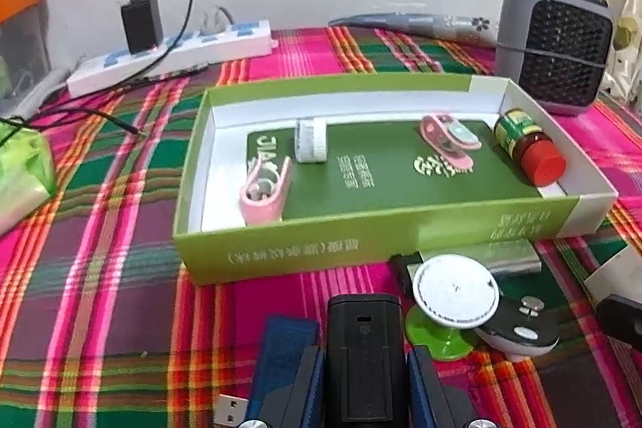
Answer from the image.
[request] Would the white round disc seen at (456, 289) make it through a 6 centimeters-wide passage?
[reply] Yes
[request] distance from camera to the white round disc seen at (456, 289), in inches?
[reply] 5.6 inches
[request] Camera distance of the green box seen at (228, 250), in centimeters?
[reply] 15.6 centimeters
